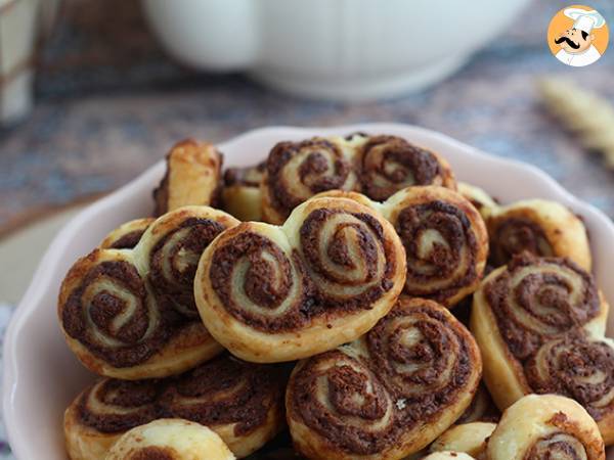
real length of the pastry spiral at (299, 280):
63 mm
